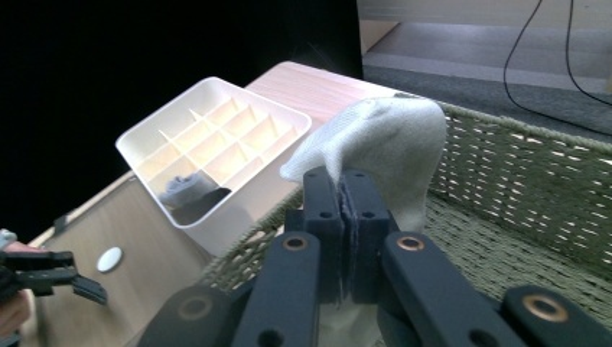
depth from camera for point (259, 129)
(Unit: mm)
463
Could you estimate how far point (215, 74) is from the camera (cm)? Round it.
138
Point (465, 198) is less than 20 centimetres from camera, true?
no
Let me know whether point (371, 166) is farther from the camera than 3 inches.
yes
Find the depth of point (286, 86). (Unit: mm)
613
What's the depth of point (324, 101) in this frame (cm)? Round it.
54
